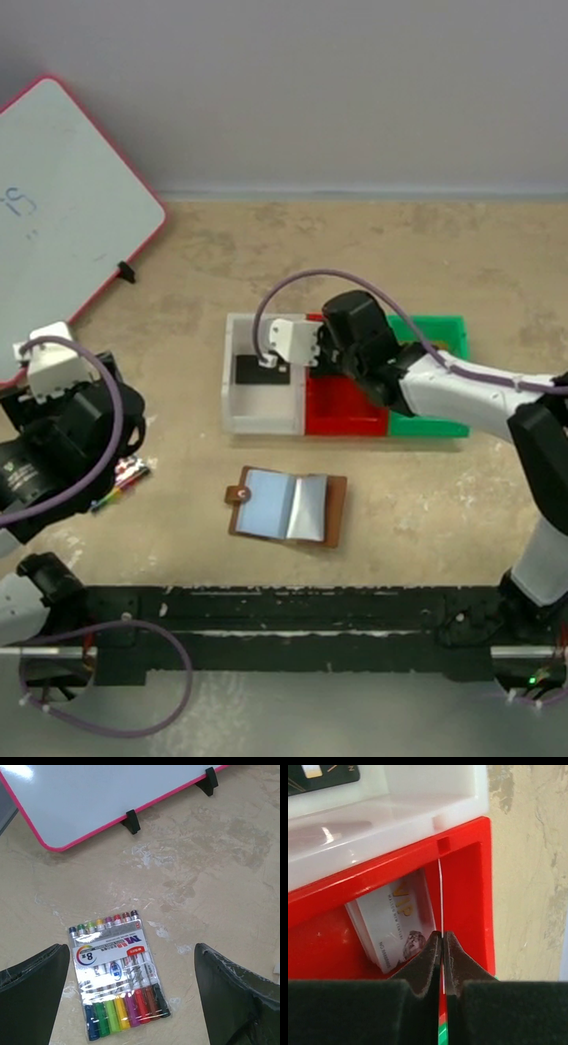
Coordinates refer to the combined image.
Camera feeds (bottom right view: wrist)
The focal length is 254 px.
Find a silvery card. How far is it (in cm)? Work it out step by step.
Location: (394, 919)
Endpoints: (360, 941), (431, 907)
Span in pixels = √((431 − 360)² + (941 − 907)²) = 79 px
Real span ≈ 5.8 cm
Distance from the camera = focal length × real span ÷ span in pixels = 254 × 5.8 ÷ 79 = 18.6 cm
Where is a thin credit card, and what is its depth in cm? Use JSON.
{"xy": [440, 896], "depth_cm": 18.5}
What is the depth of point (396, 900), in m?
0.175
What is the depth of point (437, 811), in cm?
10.9
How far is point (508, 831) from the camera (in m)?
0.276
